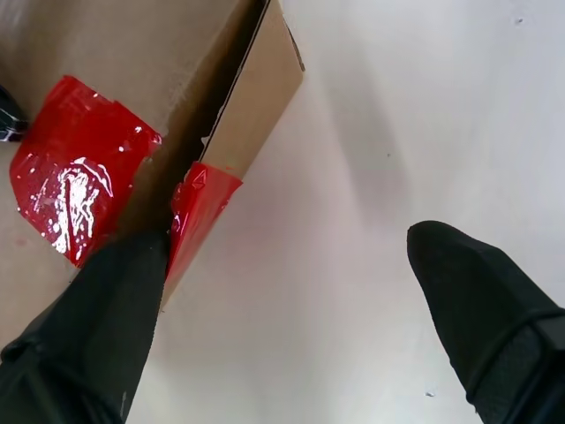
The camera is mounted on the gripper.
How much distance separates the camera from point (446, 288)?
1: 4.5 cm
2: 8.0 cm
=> 2
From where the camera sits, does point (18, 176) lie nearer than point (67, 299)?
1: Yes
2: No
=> 2
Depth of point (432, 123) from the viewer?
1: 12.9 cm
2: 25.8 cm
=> 1
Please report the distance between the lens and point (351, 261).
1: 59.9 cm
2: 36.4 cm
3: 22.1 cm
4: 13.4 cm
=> 4
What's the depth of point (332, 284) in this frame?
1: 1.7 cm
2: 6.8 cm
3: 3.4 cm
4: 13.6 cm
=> 4
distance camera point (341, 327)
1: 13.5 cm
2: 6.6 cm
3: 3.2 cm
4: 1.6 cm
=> 1
